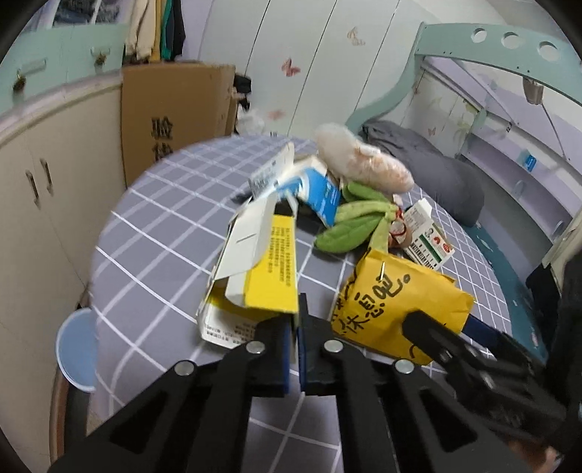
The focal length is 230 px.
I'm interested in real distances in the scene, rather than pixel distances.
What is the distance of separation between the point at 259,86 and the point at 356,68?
0.675 m

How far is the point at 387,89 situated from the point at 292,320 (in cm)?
177.0

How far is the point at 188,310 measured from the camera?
132mm

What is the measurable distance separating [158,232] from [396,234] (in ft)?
0.729

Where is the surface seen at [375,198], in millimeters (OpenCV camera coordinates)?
(86, -39, 222)

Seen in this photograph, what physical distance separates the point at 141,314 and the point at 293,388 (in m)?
0.105

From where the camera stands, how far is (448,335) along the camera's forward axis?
3.54 inches

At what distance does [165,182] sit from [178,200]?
4.3 cm

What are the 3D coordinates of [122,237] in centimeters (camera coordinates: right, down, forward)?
(-14.3, 0.0, 15.6)

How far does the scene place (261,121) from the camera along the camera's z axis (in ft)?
4.243

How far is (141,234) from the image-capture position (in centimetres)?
16.5

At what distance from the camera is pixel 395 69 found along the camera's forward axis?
3.874 ft

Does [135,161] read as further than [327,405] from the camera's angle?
Yes

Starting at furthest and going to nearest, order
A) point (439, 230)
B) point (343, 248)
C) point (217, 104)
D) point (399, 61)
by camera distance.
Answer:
point (399, 61), point (217, 104), point (439, 230), point (343, 248)

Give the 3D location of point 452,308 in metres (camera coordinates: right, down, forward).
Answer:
(0.106, 0.046, 0.117)

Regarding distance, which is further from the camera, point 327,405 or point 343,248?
point 343,248

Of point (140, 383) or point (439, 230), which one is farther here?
point (439, 230)

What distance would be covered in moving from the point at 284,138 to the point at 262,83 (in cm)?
115.9

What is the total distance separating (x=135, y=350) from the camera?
3.90 inches

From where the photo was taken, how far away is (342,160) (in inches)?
9.93

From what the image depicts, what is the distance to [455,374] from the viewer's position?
7.3cm

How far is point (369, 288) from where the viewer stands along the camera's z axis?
0.127m

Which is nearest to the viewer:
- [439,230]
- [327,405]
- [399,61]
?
[327,405]
